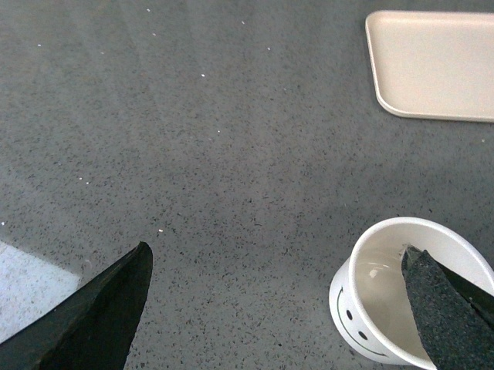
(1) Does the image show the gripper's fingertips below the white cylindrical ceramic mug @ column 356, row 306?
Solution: no
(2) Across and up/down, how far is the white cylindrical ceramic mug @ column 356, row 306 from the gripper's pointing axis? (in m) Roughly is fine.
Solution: 0.06 m right, 0.08 m down
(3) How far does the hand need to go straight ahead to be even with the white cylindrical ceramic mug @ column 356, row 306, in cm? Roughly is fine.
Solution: 5 cm
